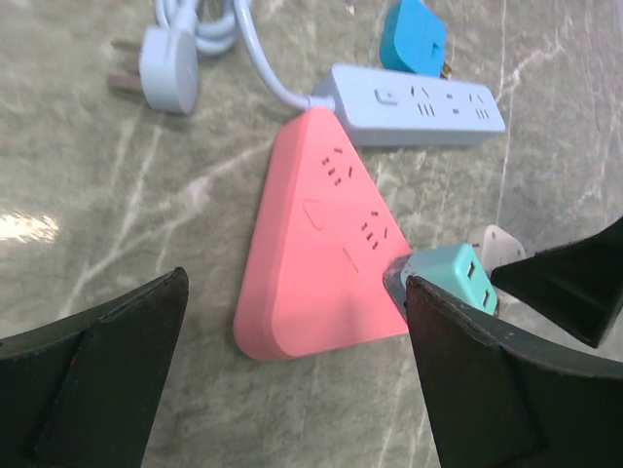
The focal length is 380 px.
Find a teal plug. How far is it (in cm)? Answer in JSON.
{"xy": [443, 279], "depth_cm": 18.7}
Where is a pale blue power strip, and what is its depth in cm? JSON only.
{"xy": [419, 102], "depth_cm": 25.9}
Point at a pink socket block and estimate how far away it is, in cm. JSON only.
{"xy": [321, 243], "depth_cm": 19.0}
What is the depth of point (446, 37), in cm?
34.2
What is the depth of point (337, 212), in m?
0.200
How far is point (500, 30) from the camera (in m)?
0.400
